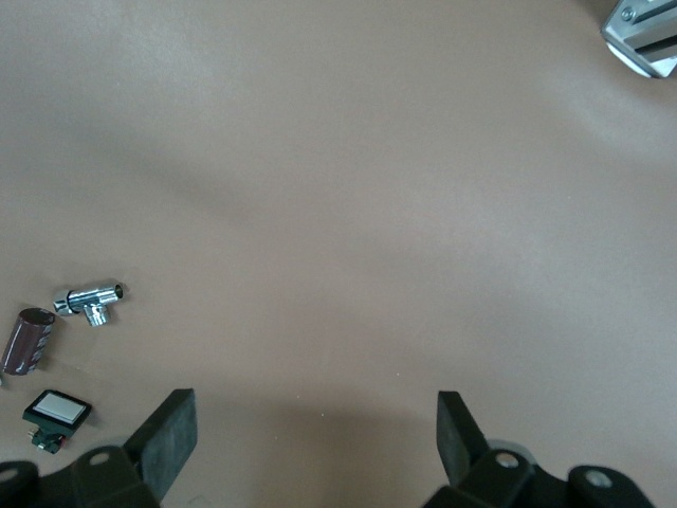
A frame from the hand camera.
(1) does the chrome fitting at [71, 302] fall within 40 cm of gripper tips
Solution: yes
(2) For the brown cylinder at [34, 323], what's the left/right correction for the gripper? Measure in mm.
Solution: 285 mm to the left
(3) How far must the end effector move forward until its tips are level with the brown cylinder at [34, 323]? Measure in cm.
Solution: 22.4 cm
